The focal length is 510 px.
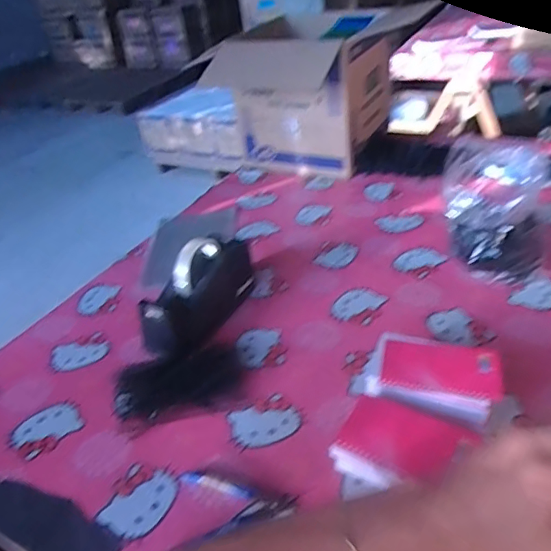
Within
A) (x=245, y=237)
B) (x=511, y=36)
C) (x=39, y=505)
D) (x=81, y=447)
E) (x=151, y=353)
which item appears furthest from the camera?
(x=511, y=36)

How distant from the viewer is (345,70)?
1055 millimetres

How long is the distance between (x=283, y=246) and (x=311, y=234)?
6.4cm

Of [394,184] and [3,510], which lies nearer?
[3,510]

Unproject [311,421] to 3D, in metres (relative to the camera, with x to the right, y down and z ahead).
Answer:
(0.043, 0.175, 0.609)

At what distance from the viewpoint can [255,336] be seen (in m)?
0.739

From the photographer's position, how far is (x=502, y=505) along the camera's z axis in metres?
0.302

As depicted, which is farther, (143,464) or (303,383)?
(303,383)

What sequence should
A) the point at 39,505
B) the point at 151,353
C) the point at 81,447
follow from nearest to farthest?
the point at 39,505
the point at 81,447
the point at 151,353

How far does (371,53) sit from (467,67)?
121.5 centimetres

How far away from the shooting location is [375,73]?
1.239 m

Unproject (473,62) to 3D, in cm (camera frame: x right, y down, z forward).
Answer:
(84.0, -90.4, 214.8)

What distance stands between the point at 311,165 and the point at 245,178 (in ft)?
0.547

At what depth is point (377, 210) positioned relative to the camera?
1040 mm

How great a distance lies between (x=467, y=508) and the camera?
31.2cm

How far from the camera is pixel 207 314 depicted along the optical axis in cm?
74.4

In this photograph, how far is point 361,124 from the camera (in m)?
1.174

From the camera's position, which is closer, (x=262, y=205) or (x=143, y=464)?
(x=143, y=464)

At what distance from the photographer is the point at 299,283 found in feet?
2.802

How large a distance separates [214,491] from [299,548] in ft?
0.727

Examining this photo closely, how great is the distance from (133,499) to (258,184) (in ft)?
2.707

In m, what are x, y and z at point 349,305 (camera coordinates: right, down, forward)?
(0.115, 0.046, 0.785)

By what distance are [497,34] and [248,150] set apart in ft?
5.568
